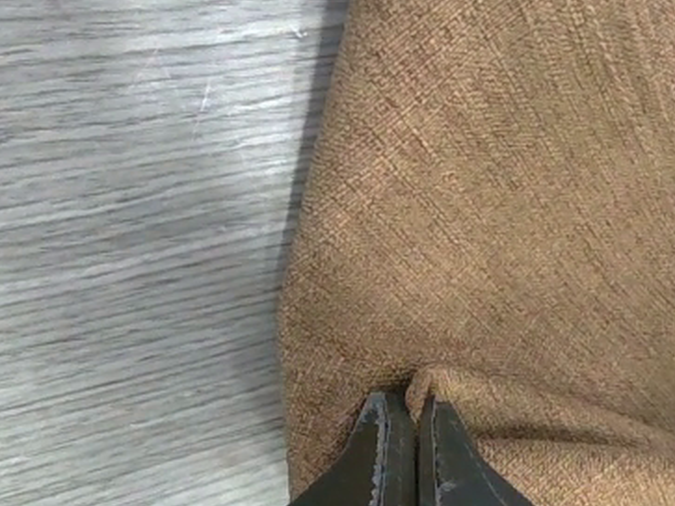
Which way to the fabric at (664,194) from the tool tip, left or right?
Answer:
right
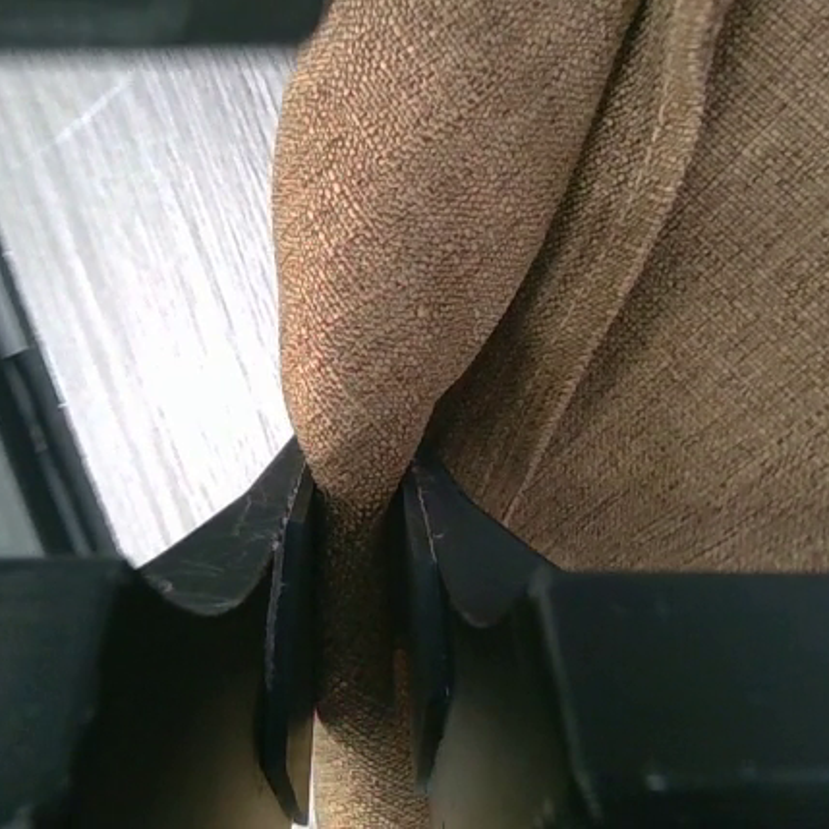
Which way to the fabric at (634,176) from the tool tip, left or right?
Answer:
right
